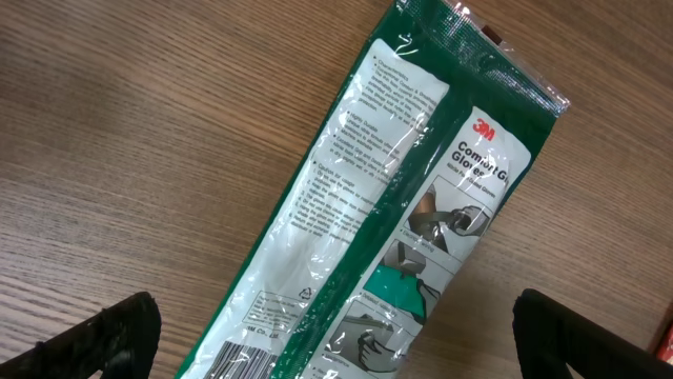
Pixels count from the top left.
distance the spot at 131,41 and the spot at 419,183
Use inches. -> 6.9
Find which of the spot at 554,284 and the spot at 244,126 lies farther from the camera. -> spot at 554,284
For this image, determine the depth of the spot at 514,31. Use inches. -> 8.5
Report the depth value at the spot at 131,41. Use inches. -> 7.0
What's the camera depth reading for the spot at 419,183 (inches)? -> 8.2
